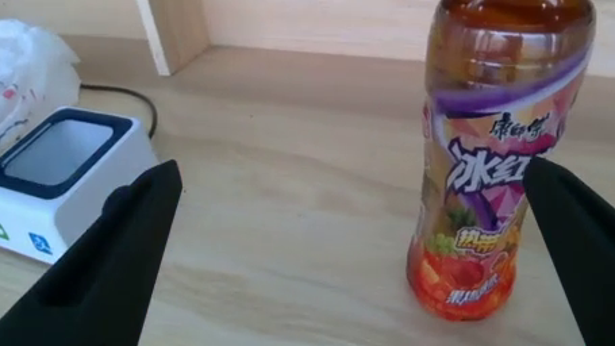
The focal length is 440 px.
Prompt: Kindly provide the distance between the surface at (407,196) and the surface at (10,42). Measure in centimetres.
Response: Roughly 50 cm

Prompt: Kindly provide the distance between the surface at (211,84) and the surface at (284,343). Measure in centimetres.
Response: Roughly 36 cm

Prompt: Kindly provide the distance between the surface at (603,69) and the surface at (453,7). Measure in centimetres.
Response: Roughly 38 cm

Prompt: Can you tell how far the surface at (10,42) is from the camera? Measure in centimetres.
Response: Roughly 53 cm

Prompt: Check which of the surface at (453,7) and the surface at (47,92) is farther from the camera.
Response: The surface at (47,92)

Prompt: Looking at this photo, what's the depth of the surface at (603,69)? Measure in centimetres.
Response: Roughly 45 cm

